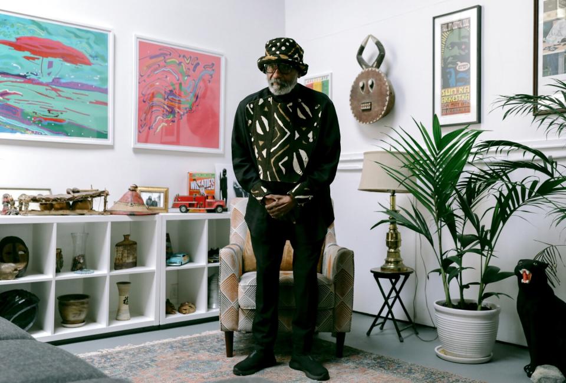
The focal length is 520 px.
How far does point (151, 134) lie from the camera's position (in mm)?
3846

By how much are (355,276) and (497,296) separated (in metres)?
1.29

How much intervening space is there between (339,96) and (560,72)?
171 cm

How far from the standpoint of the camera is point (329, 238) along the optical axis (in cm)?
325

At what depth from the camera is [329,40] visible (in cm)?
431

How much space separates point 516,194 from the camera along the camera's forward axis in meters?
2.70

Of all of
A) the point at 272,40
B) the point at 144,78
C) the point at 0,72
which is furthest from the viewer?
the point at 144,78

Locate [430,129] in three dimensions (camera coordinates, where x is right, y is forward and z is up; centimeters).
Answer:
(102, 359, 43)

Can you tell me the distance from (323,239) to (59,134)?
6.38ft

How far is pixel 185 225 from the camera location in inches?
155

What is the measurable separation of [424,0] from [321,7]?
3.42 ft

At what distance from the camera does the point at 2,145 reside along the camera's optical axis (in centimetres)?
323

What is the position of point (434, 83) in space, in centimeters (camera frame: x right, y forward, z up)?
(104, 352, 74)

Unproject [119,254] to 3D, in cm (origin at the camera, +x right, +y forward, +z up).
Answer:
(-110, 346, -42)

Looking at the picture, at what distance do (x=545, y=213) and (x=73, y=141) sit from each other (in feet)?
9.85

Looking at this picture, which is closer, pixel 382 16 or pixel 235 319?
pixel 235 319

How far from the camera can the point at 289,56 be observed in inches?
101

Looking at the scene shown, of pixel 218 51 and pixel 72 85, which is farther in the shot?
pixel 218 51

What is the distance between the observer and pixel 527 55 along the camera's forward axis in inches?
121

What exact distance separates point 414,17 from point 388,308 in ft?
6.77

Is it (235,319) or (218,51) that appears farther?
(218,51)

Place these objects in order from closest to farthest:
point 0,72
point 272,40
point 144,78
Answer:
point 272,40 < point 0,72 < point 144,78

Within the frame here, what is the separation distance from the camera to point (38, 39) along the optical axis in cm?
333
